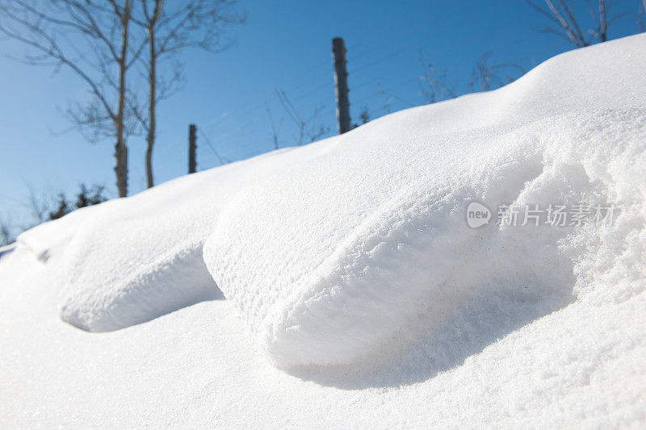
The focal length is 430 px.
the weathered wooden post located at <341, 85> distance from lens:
4.6 meters
